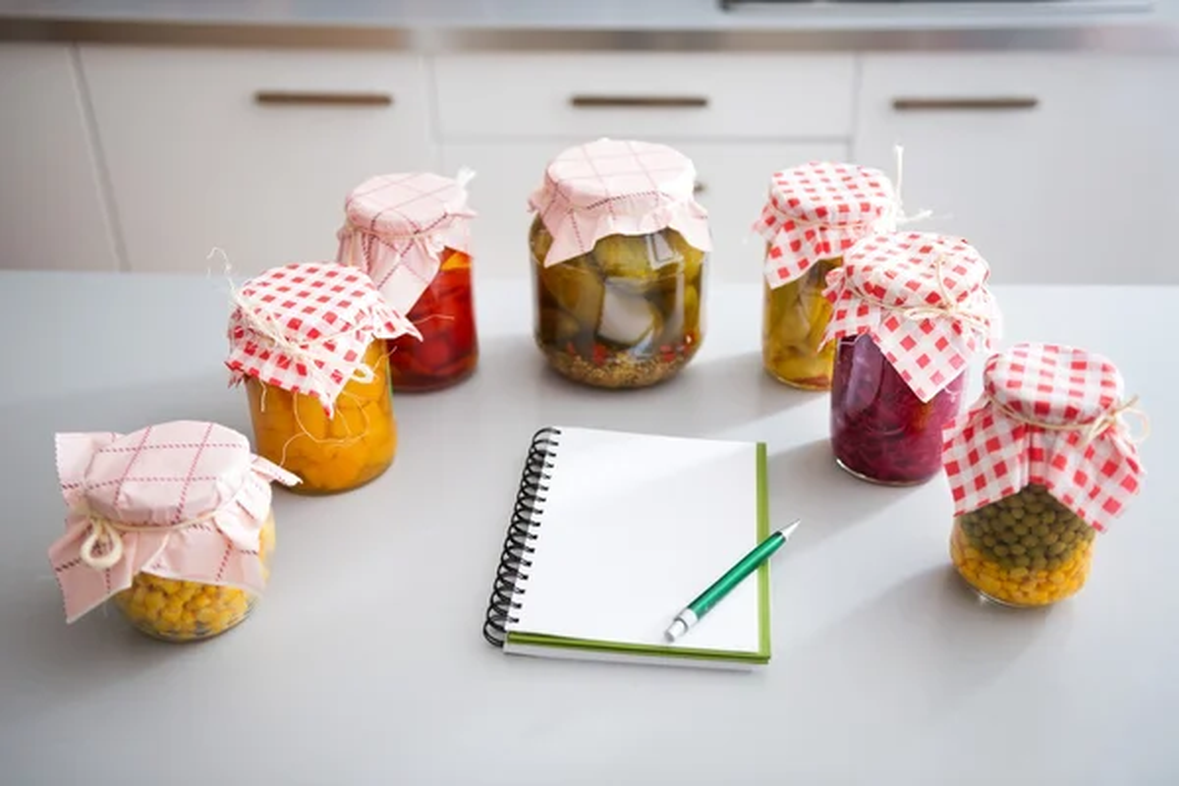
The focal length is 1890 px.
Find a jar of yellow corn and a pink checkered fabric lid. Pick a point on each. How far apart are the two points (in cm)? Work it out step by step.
Jar of yellow corn: at (1038, 472), depth ≈ 101.5 cm
Pink checkered fabric lid: at (160, 509), depth ≈ 99.9 cm
Offset in the image plane ≈ 46.7 cm
Depth offset = 101.5 - 99.9 = 1.6 cm
Straight-line distance = √(offset in the image plane² + depth offset²) = √(46.7² + 1.6²) = 46.7 cm
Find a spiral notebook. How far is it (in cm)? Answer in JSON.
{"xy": [633, 551], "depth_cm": 111.9}
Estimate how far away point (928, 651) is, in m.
1.056
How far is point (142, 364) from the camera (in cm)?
133.1
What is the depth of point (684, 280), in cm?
123.7
